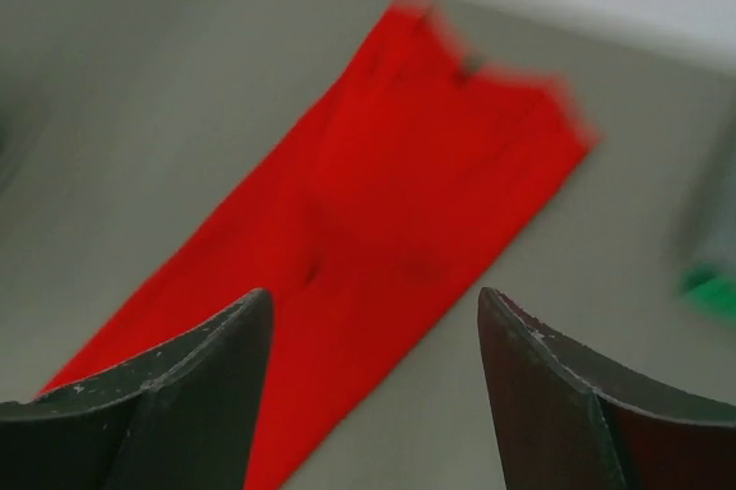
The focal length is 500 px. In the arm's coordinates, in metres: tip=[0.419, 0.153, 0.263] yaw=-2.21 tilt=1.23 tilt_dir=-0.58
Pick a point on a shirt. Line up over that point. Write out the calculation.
Shirt: at (375, 226)
Spot straight below the gripper: (431, 369)
Offset right in the picture ≈ -0.042 m
Offset up in the picture ≈ 0.115 m
Picture right, in the arm's axes = (cos(yaw), sin(yaw)) = (cos(-2.21), sin(-2.21)) = (-0.597, -0.803)
Picture up, in the arm's axes = (-sin(yaw), cos(yaw)) = (0.803, -0.597)
Move = offset right × picture right + offset up × picture up = -0.042 × (-0.597, -0.803) + 0.115 × (0.803, -0.597) = (0.117, -0.035) m
Target = tip + move = (0.419, 0.153) + (0.117, -0.035) = (0.536, 0.118) m
Length of the move = √(0.117² + (-0.035)²) = 0.122 m
Lined up before moving (within 0.02 m)? 0.122 ≥ 0.02, so no
